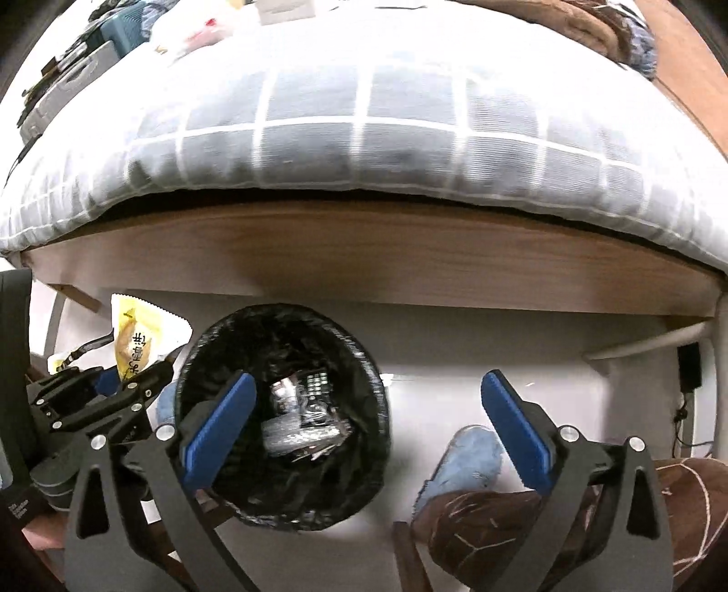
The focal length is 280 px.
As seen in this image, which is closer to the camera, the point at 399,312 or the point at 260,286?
the point at 260,286

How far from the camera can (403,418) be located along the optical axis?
0.52 metres

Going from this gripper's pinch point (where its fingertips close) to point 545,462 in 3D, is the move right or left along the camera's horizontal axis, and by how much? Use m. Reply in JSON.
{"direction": "right", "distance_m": 0.047}

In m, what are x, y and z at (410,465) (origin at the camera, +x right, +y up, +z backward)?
(0.077, -0.333, -0.484)

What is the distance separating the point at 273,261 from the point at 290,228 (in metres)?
0.06

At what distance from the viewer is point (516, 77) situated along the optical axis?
10.9 cm

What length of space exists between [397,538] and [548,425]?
0.56 m

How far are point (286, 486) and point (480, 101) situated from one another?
44.9 centimetres

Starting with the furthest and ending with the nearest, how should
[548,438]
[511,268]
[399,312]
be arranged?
[399,312]
[511,268]
[548,438]

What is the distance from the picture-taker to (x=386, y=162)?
12.4cm

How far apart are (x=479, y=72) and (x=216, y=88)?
5.75 inches

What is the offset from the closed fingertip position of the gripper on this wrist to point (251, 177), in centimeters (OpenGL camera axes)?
(-6.5, 10.1, -0.1)

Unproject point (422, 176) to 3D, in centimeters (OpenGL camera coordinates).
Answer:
(2.6, 6.1, -13.1)

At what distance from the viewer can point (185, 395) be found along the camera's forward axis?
29.5 centimetres

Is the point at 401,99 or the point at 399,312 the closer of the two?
the point at 401,99

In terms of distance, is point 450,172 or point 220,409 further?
point 450,172

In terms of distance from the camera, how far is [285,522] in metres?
0.23

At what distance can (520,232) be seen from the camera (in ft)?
0.60

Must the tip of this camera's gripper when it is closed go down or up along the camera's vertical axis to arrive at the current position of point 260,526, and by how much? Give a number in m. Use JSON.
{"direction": "down", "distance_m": 0.230}

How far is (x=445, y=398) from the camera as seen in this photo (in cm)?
53.3

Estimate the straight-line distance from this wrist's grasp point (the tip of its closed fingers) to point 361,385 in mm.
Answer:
208

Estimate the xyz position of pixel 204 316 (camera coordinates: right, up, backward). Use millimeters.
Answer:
(-394, -45, -583)

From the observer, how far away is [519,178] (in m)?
0.12

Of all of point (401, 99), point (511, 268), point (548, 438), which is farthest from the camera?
point (511, 268)

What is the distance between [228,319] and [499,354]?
53.0 cm

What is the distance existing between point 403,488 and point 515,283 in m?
0.45

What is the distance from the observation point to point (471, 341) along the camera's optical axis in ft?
1.88
